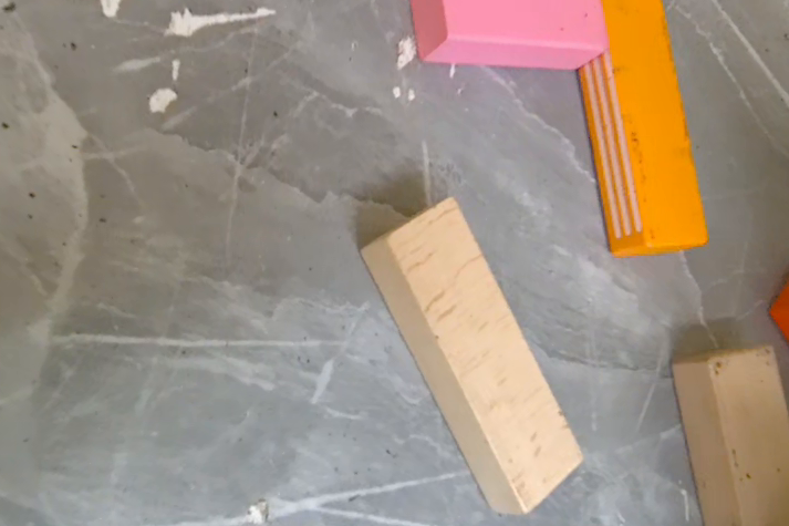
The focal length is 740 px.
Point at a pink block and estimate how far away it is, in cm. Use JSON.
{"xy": [501, 7], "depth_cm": 21.1}
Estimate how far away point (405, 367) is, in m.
0.20
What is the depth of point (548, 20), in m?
0.22
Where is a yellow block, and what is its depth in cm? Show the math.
Pixel: (627, 85)
Edges: (587, 116), (679, 98)
Size in the image = √((679 − 587)² + (116 − 98)²) = 94 px
Real size ≈ 3.0 cm
Distance = focal length × real size / size in the image = 740 × 3.0 / 94 = 23.6 cm
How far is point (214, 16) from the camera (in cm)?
19.0
